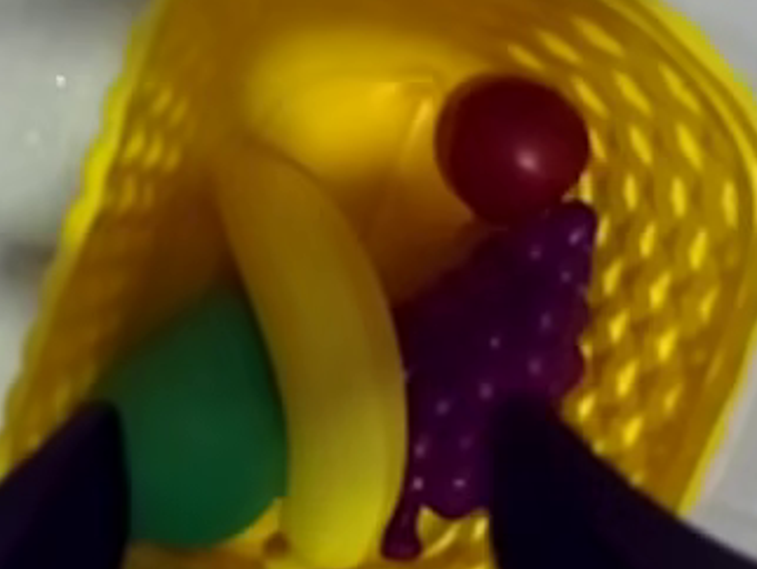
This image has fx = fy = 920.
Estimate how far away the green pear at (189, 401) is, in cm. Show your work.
True span ≈ 6.7 cm
Edges: (171, 320), (221, 542)
Span in the image = √((221 - 171)² + (542 - 320)²) = 228 px
Distance = focal length × true span / span in the image = 920 × 6.7 / 228 = 27.0 cm
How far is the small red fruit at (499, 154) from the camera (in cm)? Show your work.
True span ≈ 4.4 cm
Edges: (459, 195), (559, 95)
Span in the image = √((559 - 459)² + (195 - 95)²) = 141 px
Distance = focal length × true span / span in the image = 920 × 4.4 / 141 = 28.7 cm
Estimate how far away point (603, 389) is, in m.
0.278
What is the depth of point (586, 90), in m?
0.278
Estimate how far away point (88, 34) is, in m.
0.284
